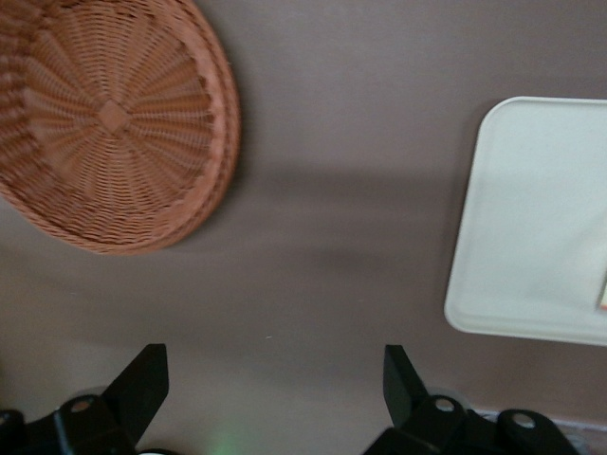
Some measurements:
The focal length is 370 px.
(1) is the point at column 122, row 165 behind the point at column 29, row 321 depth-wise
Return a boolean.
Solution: False
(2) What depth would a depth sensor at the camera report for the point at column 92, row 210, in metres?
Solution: Roughly 0.430 meters.
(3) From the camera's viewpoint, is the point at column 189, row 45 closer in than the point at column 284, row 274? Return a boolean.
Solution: True
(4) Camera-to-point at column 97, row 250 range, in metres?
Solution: Roughly 0.405 meters.
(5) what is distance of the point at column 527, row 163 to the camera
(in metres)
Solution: Roughly 0.374 meters.
